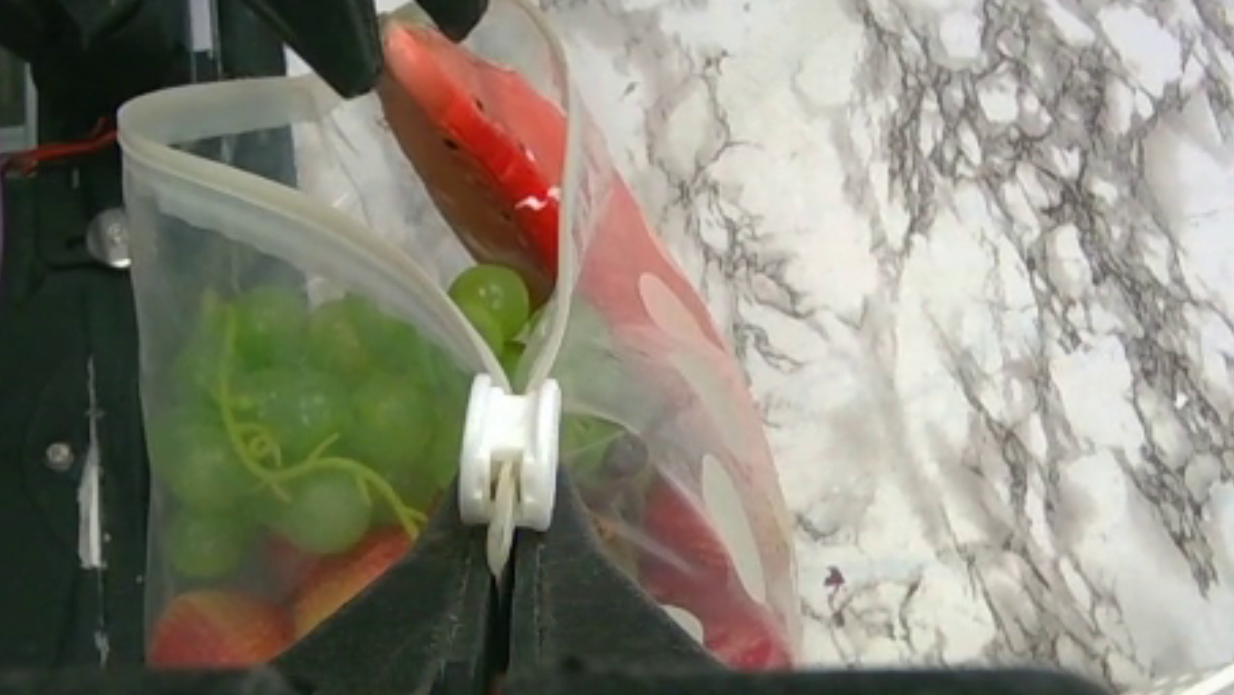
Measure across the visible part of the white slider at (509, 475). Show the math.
Real size: about 1.1 cm
Endpoints: (459, 471), (556, 479)
Size in pixels = sqrt((556 - 459)^2 + (479 - 471)^2) = 97 px
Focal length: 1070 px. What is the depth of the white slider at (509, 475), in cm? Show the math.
Depth = focal length * real size / size in pixels = 1070 * 1.1 / 97 = 12.1 cm
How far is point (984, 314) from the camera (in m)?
0.51
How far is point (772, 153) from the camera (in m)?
0.53
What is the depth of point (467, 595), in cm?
10.0
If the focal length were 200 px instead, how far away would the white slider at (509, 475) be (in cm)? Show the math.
Depth = focal length * real size / size in pixels = 200 * 1.1 / 97 = 2.3 cm
